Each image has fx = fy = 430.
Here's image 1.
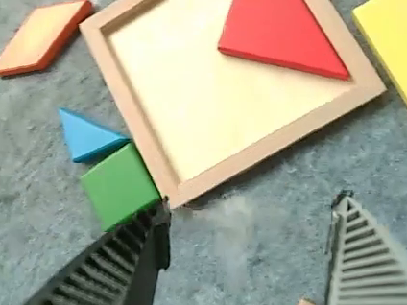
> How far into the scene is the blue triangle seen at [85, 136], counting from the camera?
9.4 inches.
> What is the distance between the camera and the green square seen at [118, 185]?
9.1 inches.
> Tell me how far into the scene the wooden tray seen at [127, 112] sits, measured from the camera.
9.2 inches.
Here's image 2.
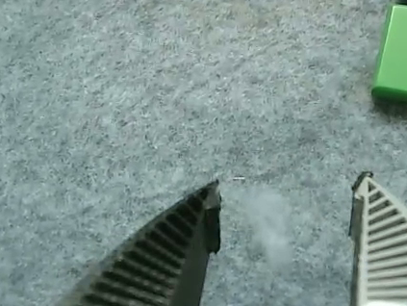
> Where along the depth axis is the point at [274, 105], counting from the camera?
6.6 inches.
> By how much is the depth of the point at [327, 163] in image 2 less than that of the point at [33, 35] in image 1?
3.7 inches.
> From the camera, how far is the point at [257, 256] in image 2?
6.3 inches.
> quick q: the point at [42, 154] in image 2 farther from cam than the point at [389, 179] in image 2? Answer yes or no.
Yes.
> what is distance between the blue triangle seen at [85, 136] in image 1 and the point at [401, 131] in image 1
6.4 inches.
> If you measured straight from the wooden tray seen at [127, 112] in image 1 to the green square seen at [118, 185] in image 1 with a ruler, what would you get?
1.6 inches.
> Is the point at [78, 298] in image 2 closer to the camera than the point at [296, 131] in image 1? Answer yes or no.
Yes.
